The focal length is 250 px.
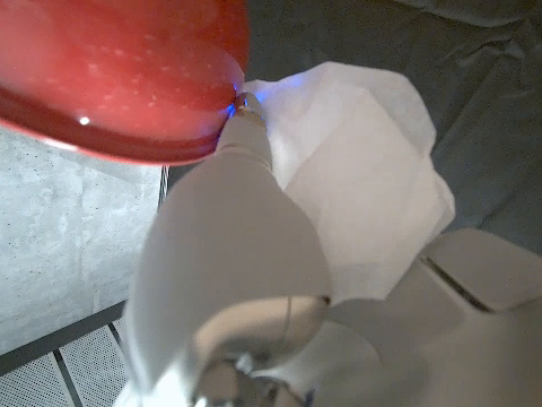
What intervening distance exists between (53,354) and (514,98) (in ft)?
5.80

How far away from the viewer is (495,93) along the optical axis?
298 millimetres

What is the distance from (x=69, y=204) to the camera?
95.0cm

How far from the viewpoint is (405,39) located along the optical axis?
0.36 meters

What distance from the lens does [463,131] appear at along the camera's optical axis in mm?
325

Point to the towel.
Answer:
(358, 180)

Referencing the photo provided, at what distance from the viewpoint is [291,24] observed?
49.7 cm

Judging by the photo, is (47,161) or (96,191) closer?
(47,161)

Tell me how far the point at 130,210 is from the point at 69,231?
205 mm

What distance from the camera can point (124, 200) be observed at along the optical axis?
1.09m

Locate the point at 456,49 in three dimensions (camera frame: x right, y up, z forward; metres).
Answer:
(0.252, 0.191, 0.320)

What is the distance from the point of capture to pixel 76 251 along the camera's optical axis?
1082 mm

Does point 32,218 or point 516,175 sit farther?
point 32,218

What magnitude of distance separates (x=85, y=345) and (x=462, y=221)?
1614 mm

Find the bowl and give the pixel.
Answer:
(98, 68)

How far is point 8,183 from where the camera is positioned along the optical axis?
0.80m

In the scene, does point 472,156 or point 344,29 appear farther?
point 344,29

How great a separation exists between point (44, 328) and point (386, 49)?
1.62 m

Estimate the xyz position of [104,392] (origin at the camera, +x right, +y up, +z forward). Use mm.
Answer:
(-752, -797, 1213)
